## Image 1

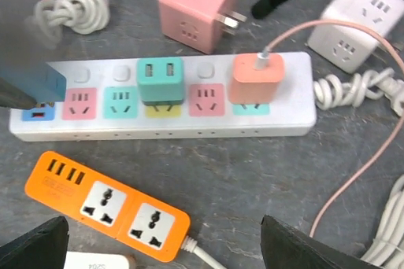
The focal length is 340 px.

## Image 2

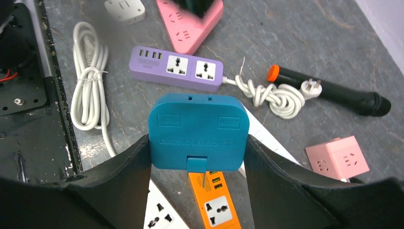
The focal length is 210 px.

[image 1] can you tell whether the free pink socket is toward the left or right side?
Left.
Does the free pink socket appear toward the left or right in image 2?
Right.
